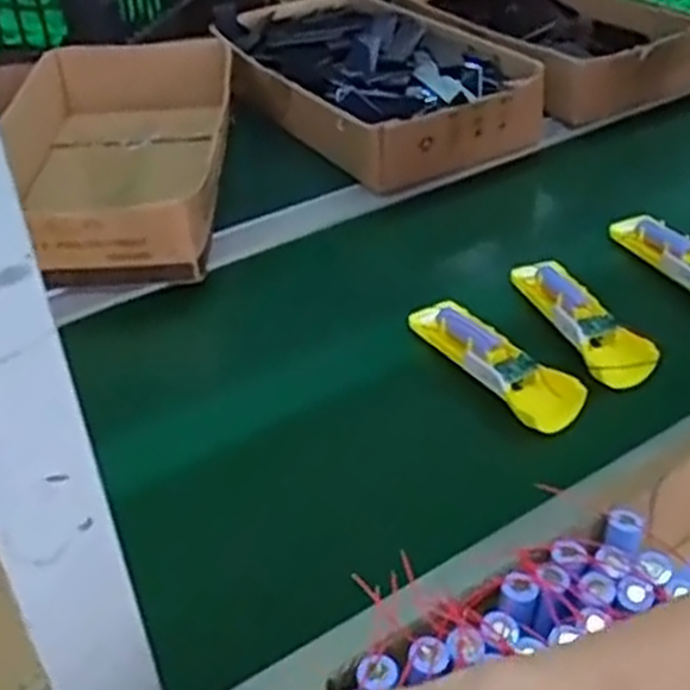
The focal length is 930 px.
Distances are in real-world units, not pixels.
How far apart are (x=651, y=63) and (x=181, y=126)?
523mm

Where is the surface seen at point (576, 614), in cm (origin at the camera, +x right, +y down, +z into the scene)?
(11.0, 12.8, 44.3)

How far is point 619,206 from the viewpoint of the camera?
109.4 centimetres

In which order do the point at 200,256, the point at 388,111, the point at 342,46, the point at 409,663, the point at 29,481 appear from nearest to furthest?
the point at 29,481
the point at 409,663
the point at 200,256
the point at 388,111
the point at 342,46

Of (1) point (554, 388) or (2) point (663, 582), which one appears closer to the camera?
(2) point (663, 582)

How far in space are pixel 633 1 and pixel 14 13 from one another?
740 mm

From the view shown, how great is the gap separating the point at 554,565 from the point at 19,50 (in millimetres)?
934

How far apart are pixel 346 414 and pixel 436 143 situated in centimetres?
29.4

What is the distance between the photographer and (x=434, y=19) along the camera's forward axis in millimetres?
1087

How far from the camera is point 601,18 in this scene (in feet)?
3.804

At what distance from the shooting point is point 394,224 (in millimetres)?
954

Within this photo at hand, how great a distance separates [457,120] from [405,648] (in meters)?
0.603

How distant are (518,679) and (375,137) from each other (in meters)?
0.639

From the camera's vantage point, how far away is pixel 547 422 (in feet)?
2.120

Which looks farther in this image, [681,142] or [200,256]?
[681,142]

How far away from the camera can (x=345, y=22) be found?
1082 millimetres

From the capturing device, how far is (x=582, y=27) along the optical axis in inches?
46.61

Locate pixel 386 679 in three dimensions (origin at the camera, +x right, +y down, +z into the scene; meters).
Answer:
(0.018, 0.150, 0.419)

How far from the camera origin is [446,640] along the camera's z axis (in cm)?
43.1

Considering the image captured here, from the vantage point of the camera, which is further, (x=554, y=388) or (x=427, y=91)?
(x=427, y=91)

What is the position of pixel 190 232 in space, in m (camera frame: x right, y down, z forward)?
(-0.130, -0.095, 0.791)

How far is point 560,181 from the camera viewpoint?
104.0 centimetres

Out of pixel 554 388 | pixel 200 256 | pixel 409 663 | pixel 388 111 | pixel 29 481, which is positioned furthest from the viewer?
pixel 388 111
